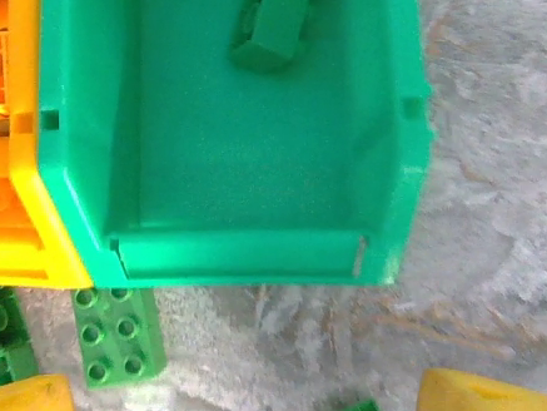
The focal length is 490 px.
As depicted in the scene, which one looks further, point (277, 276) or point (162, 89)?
point (162, 89)

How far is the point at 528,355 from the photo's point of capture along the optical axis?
21.7 centimetres

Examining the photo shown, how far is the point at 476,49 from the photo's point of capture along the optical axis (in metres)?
0.23

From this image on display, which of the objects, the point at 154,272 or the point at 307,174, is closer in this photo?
the point at 154,272

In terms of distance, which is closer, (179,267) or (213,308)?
(179,267)

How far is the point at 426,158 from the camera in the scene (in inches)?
5.86

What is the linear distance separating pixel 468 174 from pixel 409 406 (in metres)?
0.11

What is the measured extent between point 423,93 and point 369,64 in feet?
0.12

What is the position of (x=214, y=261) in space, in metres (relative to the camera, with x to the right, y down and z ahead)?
(-0.023, 0.021, 0.186)

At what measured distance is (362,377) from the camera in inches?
8.64

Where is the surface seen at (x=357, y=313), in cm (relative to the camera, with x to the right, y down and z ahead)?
(3.7, 4.9, 22.2)

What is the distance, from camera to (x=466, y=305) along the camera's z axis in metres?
0.22

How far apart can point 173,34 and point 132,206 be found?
8.5cm

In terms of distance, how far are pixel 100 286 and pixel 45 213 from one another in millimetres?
43

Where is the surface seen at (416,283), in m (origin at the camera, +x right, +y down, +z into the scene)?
(0.063, 0.035, 0.222)

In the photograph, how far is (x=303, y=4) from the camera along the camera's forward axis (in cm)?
20.9

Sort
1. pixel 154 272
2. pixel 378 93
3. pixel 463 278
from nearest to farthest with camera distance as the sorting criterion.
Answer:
pixel 378 93
pixel 154 272
pixel 463 278

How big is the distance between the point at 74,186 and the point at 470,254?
168mm

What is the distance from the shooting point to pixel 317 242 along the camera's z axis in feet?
0.60

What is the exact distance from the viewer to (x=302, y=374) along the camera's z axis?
22.1cm

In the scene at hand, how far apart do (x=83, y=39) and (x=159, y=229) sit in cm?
7.3

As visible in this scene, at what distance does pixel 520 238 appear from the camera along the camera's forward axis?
22.1cm

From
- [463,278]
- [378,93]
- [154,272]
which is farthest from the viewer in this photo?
[463,278]
